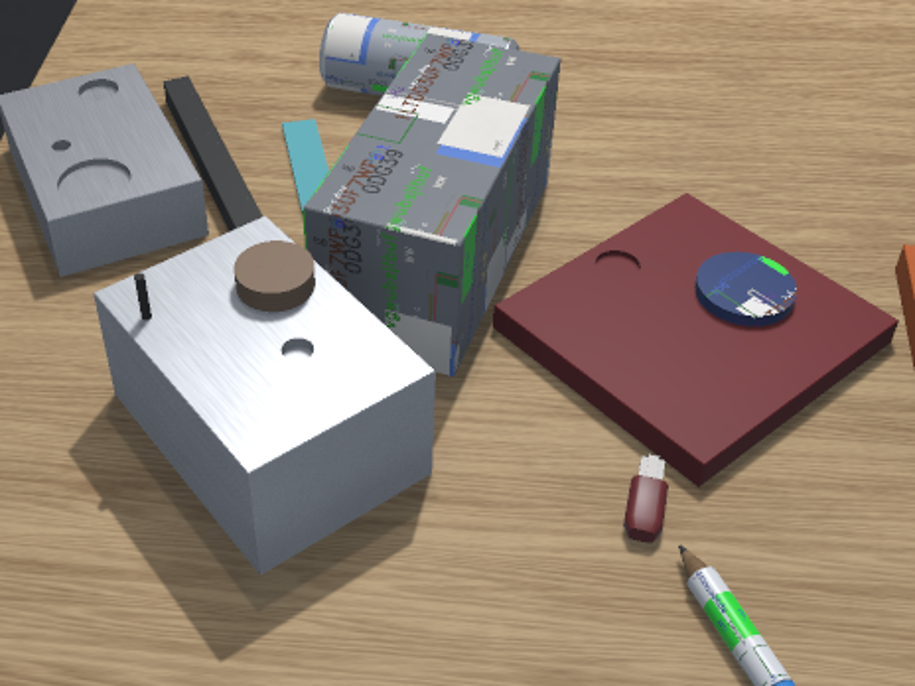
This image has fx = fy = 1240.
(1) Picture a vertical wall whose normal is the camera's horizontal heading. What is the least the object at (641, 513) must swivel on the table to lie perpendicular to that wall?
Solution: 11 degrees
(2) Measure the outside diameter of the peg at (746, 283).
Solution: 0.05 m
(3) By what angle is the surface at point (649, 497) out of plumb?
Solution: 89 degrees
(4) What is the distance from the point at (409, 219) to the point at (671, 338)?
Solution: 0.16 m
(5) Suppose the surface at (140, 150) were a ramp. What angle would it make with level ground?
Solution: 0 degrees
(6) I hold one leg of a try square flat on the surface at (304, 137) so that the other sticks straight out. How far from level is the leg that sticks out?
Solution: 90 degrees
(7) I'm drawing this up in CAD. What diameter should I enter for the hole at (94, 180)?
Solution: 0.04 m
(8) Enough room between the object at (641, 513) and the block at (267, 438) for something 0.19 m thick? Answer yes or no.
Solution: no
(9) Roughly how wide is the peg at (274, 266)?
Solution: 0.04 m
